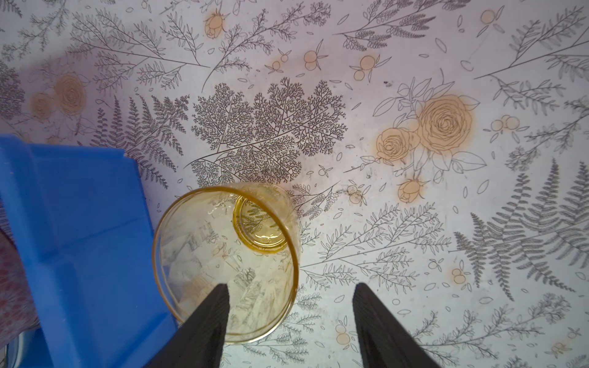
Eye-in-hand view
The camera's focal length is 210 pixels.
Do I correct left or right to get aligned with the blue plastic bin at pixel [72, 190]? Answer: left
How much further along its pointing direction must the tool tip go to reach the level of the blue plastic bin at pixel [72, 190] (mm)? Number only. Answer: 67
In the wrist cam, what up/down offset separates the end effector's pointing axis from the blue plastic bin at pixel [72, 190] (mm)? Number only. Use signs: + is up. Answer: 15
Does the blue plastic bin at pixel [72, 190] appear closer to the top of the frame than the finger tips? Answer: yes
